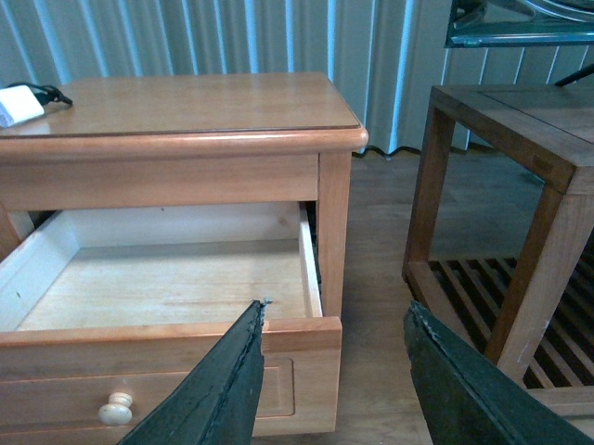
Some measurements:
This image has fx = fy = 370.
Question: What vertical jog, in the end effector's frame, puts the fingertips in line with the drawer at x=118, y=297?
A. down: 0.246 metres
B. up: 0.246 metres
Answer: A

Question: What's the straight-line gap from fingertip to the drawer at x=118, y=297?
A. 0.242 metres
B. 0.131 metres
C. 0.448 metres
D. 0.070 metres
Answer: C

